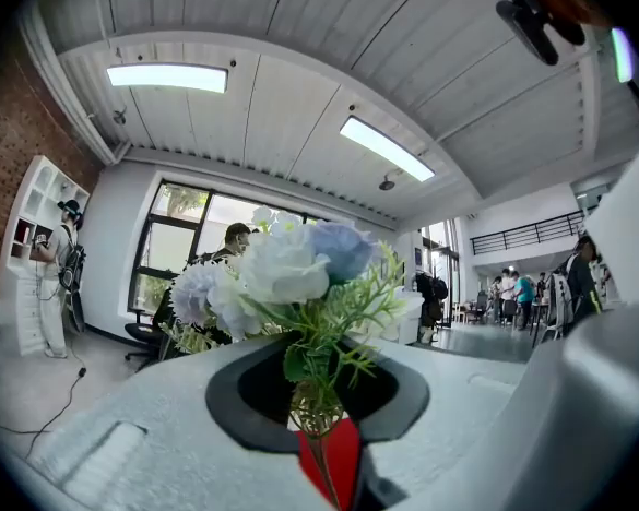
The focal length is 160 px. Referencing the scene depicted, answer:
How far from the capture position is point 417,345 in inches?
102.62

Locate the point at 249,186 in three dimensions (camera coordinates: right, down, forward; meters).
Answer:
(-1.111, -1.105, 2.385)

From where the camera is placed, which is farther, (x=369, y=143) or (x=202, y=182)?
(x=202, y=182)

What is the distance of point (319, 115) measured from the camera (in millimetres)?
1379

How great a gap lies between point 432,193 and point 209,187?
147.17 inches

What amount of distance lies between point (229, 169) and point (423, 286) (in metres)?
4.18

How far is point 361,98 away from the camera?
1152 mm

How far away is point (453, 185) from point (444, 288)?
205.9cm

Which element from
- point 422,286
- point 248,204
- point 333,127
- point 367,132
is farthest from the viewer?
point 422,286

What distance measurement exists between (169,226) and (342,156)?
2.78 m

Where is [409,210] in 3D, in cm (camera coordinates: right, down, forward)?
(181.0, -90.6, 303.9)

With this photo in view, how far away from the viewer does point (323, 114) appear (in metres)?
1.36

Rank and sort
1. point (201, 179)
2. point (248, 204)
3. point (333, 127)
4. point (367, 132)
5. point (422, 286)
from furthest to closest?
point (422, 286) → point (248, 204) → point (201, 179) → point (333, 127) → point (367, 132)

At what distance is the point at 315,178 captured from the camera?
2.47 meters

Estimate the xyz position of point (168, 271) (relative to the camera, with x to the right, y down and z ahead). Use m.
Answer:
(-2.268, 0.257, 1.965)

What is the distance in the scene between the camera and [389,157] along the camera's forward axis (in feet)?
4.74

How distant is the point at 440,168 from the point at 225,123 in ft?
9.24

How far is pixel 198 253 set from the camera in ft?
7.19

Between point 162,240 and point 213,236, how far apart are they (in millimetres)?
849

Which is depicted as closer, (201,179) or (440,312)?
(201,179)

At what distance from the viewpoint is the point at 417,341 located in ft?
9.26

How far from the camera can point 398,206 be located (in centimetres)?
299.0

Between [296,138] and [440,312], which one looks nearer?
[296,138]
